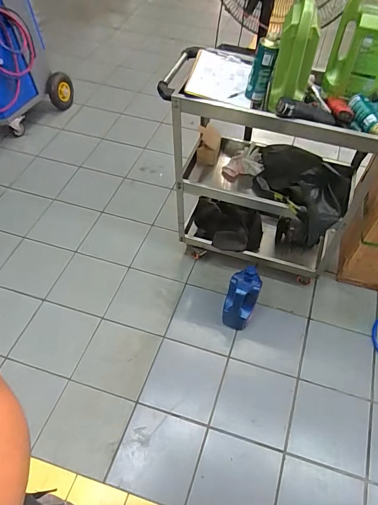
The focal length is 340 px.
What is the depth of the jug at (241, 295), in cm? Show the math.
Edge pixels: (252, 266), (231, 329)
Actual size ~ 29.4 cm
Size in pixels = sqrt((252 - 231)**2 + (329 - 266)**2) = 66 px
Depth = focal length * actual size / size in pixels = 340 * 29.4 / 66 = 151.5 cm
